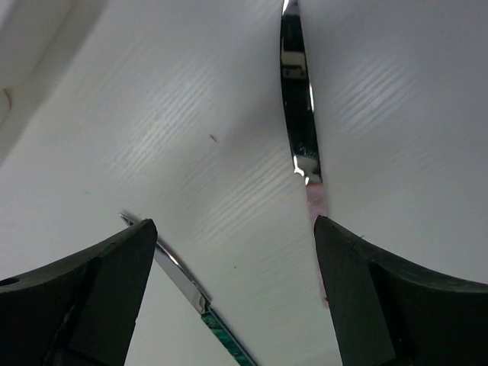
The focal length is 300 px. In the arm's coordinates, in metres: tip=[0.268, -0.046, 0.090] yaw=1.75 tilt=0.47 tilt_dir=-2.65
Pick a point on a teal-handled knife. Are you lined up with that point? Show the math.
Teal-handled knife: at (191, 290)
Going straight down, the gripper lands at: (252, 173)
Offset right in the image ≈ -0.058 m
Offset up in the image ≈ -0.118 m
Image right, in the arm's axes = (cos(yaw), sin(yaw)) = (cos(1.75), sin(1.75)) = (-0.178, 0.984)
Image up, in the arm's axes = (-sin(yaw), cos(yaw)) = (-0.984, -0.178)
Move = offset right × image right + offset up × image up = -0.058 × (-0.178, 0.984) + (-0.118) × (-0.984, -0.178) = (0.126, -0.036) m
Goal = tip + move = (0.268, -0.046) + (0.126, -0.036) = (0.394, -0.082) m
Distance to move = √(0.126² + (-0.036)²) = 0.131 m
Lined up (within 0.02 m)? 0.131 ≥ 0.02, so no
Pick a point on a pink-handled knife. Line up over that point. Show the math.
Pink-handled knife: at (301, 114)
Going straight down, the gripper lands at: (252, 173)
Offset right in the image ≈ 0.031 m
Offset up in the image ≈ 0.041 m
Image right, in the arm's axes = (cos(yaw), sin(yaw)) = (cos(1.75), sin(1.75)) = (-0.178, 0.984)
Image up, in the arm's axes = (-sin(yaw), cos(yaw)) = (-0.984, -0.178)
Move = offset right × image right + offset up × image up = 0.031 × (-0.178, 0.984) + 0.041 × (-0.984, -0.178) = (-0.046, 0.023) m
Goal = tip + move = (0.268, -0.046) + (-0.046, 0.023) = (0.222, -0.023) m
Distance to move = √((-0.046)² + 0.023²) = 0.051 m
Lined up before the move (within 0.02 m)? 0.051 ≥ 0.02, so no
